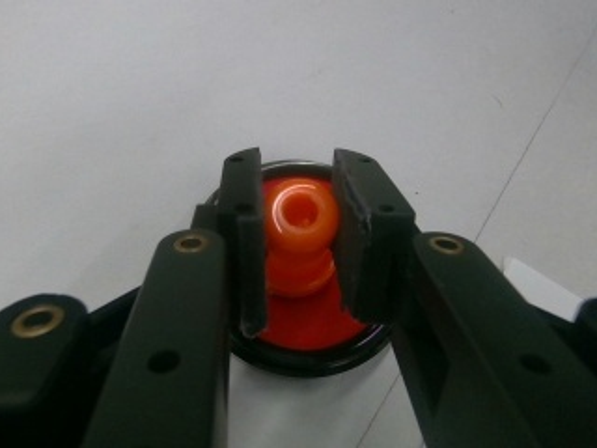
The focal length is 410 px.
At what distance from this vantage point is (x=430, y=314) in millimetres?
67

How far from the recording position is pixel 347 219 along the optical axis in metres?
0.092

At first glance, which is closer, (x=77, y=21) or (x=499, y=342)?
(x=499, y=342)

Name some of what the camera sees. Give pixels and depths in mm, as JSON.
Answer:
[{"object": "orange knob", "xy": [301, 224], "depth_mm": 102}]

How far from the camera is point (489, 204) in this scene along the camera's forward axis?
15.3 centimetres

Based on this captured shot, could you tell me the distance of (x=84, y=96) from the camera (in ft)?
0.496

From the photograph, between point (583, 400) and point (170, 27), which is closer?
point (583, 400)

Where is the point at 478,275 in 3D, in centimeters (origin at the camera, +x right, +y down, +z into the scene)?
(2.9, 0.8, 6.8)

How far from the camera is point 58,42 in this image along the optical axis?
0.162 meters

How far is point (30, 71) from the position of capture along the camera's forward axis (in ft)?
0.503

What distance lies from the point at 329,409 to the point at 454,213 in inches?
3.18

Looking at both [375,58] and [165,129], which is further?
[375,58]

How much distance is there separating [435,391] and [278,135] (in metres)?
0.110

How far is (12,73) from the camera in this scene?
0.498 feet

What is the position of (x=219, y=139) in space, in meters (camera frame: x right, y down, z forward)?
(-0.030, -0.032, 0.151)

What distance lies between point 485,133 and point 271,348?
0.123m

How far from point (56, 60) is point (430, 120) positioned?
15.4cm

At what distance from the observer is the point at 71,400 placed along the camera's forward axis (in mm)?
52
